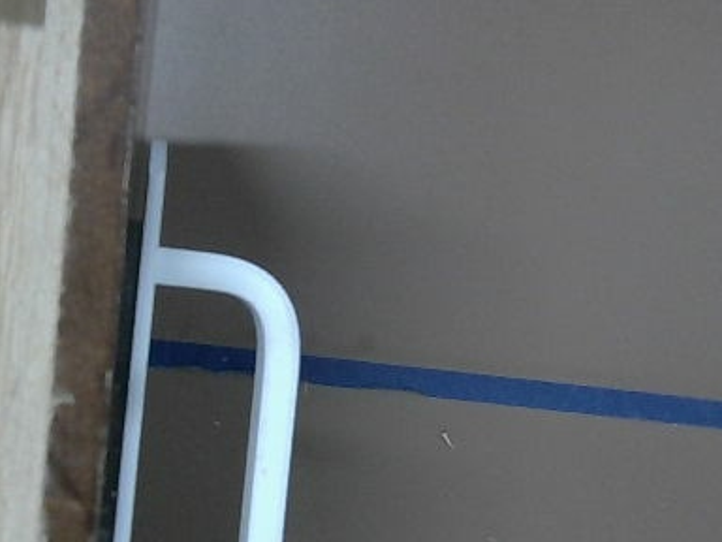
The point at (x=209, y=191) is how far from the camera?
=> 0.300 meters
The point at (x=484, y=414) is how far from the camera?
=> 0.305 meters
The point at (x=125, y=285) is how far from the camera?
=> 0.138 meters
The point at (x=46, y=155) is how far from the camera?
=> 0.196 meters
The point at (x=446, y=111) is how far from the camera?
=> 0.308 meters
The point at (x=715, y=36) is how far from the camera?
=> 0.316 meters
